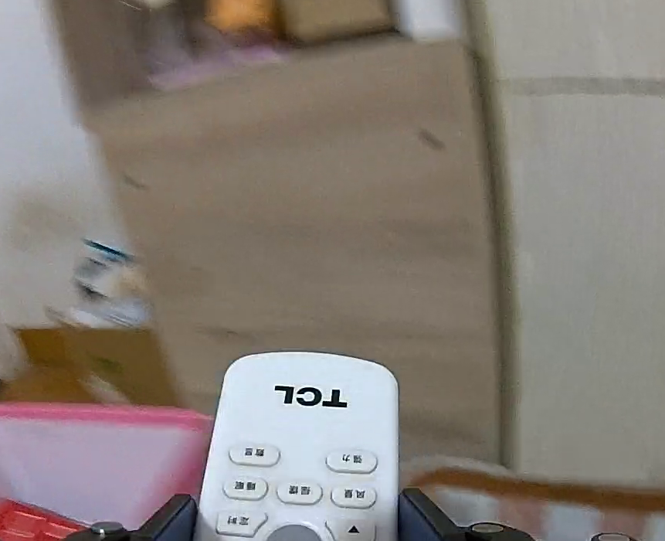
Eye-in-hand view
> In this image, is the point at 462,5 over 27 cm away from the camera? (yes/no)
Yes
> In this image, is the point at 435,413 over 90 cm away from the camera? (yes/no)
No
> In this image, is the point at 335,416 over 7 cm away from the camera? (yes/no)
Yes
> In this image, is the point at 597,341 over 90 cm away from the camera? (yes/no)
No
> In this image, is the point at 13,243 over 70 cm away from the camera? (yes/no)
Yes
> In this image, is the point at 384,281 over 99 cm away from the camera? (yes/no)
No
